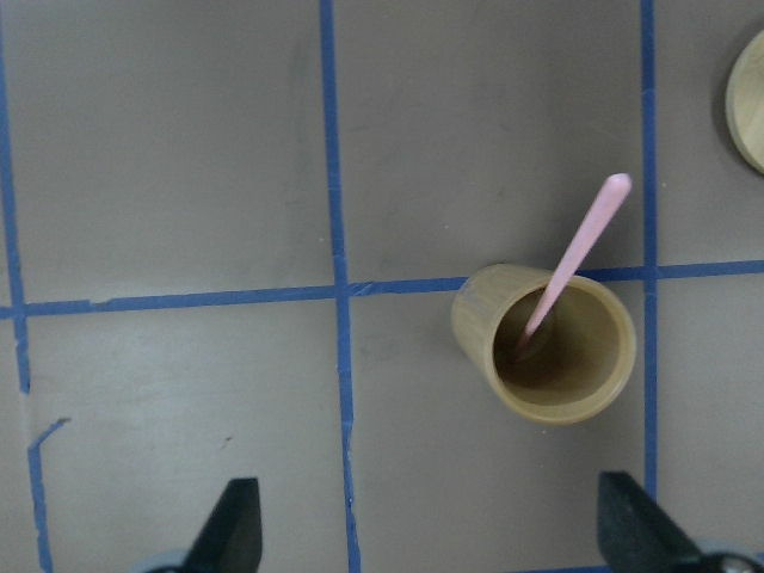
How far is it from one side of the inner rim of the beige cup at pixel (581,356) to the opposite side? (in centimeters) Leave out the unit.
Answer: 7.4
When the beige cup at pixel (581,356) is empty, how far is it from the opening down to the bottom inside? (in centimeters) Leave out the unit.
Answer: 11.7
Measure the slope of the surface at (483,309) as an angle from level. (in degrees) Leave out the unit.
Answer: 88
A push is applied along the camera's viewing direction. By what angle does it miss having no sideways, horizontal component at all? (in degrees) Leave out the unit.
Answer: 5
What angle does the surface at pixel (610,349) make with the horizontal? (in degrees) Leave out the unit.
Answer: 90
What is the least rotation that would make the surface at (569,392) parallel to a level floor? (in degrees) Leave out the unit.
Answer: 89
